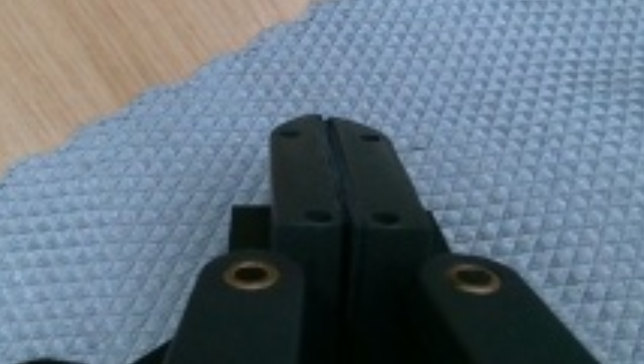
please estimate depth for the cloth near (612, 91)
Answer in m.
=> 0.127
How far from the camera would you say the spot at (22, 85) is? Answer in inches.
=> 4.7
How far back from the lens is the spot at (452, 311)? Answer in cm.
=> 6.6
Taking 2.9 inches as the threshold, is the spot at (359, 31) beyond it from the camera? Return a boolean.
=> True
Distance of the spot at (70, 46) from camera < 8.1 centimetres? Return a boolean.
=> False
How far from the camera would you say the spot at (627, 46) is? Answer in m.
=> 0.133
